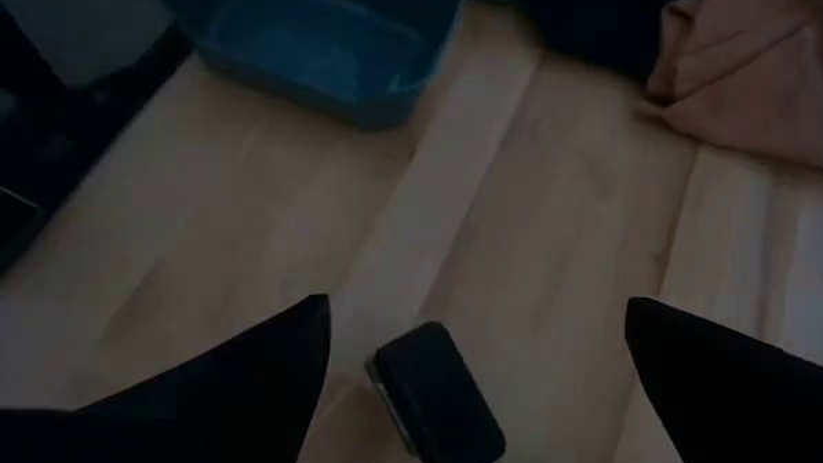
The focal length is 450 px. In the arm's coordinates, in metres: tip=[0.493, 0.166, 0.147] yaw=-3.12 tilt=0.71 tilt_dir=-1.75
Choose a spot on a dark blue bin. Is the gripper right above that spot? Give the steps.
Dark blue bin: at (338, 46)
Spot straight below the gripper: (440, 342)
Error right in the picture ≈ -0.059 m
Error up in the picture ≈ 0.198 m
Picture right, in the arm's axes = (cos(yaw), sin(yaw)) = (cos(-3.12), sin(-3.12)) = (-1.000, -0.022)
Picture up, in the arm's axes = (-sin(yaw), cos(yaw)) = (0.022, -1.000)
Move = error right × picture right + error up × picture up = -0.059 × (-1.000, -0.022) + 0.198 × (0.022, -1.000) = (0.063, -0.197) m
New position = tip + move = (0.493, 0.166) + (0.063, -0.197) = (0.556, -0.031) m
Length of the move = √(0.063² + (-0.197)²) = 0.207 m
Lined up (within 0.02 m)? 0.207 ≥ 0.02, so no
